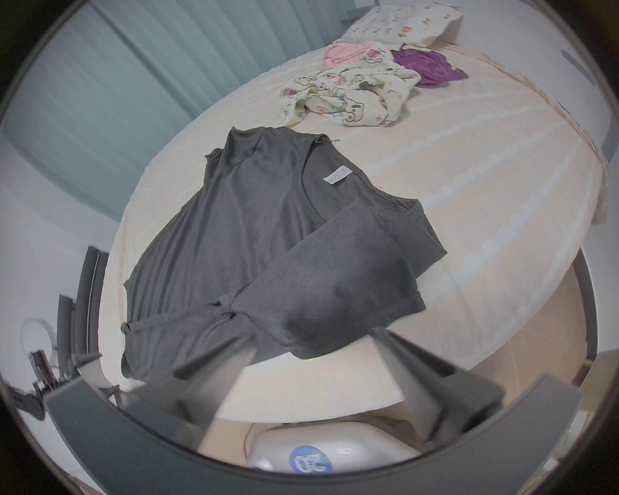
estimated depth of point (169, 233) = 29 cm
real distance point (358, 371) to point (191, 151) = 75 cm
farther item, point (368, 324) vs point (191, 151) = Point (191, 151)
point (375, 366) observed depth = 12 cm
point (226, 118) / point (368, 324) distance = 74 cm
